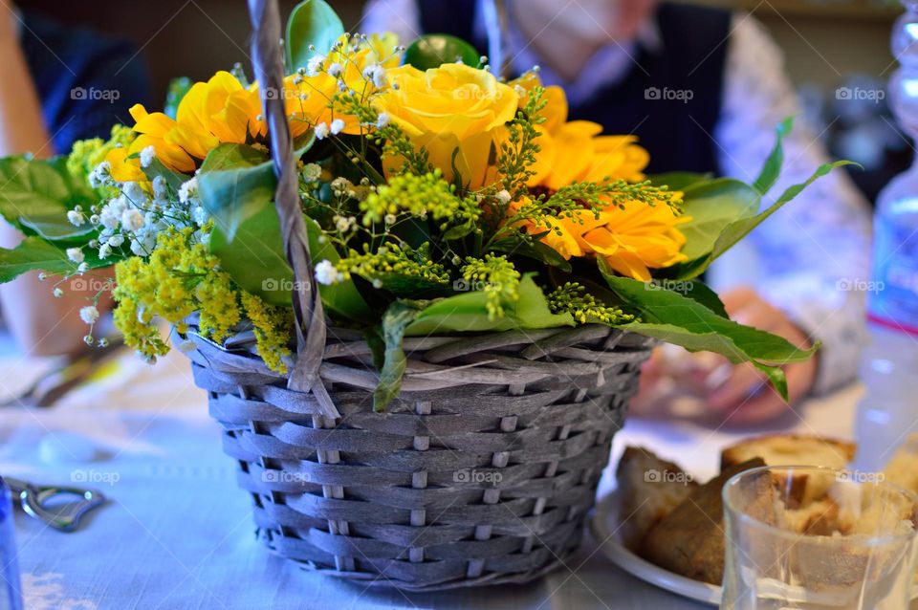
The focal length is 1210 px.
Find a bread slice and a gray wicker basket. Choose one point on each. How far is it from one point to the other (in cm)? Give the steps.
Bread slice: pixel (790, 451), depth ≈ 67.3 cm
Gray wicker basket: pixel (431, 451), depth ≈ 56.4 cm
Offset across the image ≈ 19.7 cm
Depth offset = 67.3 − 56.4 = 10.9 cm
Straight-line distance = √(offset across the image² + depth offset²) = √(19.7² + 10.9²) = 22.5 cm
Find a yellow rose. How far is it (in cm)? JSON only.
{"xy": [451, 117], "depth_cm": 54.7}
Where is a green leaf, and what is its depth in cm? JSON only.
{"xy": [702, 329], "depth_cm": 56.7}
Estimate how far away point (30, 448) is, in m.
0.761
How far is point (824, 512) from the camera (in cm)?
56.8
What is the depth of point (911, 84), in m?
0.854
